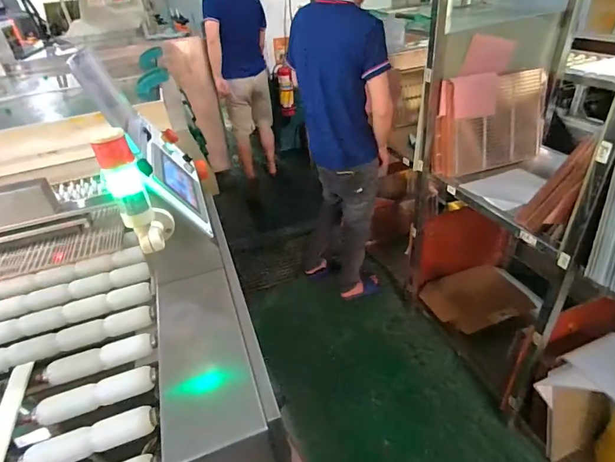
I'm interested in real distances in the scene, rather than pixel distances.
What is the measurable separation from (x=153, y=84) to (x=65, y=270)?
114.3cm

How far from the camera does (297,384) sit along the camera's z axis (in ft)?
6.653

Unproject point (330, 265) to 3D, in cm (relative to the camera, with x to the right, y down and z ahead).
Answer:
(13.6, 20.6, 224.8)

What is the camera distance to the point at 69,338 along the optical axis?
76.7 cm

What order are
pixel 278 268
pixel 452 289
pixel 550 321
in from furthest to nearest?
pixel 278 268 > pixel 452 289 > pixel 550 321

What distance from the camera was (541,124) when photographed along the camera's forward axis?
1.578m

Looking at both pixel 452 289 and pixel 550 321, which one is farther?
pixel 452 289

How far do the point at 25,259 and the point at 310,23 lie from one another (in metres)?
1.237

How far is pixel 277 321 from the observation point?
2.201m

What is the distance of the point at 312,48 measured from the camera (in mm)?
1462

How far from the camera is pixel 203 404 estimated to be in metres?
0.819

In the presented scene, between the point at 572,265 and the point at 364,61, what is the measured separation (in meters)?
0.959

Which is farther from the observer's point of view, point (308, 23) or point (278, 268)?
point (278, 268)

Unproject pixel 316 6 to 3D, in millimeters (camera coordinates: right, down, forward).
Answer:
(32, -832, 1401)

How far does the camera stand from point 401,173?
242.6cm

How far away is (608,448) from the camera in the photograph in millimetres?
1195

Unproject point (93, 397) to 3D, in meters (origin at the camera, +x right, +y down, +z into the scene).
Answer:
(-0.370, 0.287, 0.651)

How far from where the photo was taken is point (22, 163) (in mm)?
1533

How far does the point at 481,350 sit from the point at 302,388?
91.8 centimetres

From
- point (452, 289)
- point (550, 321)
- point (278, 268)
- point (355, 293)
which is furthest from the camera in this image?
point (278, 268)

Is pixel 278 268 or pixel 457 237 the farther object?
pixel 278 268

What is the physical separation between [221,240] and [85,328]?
0.339m

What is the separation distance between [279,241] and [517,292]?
145.3 centimetres
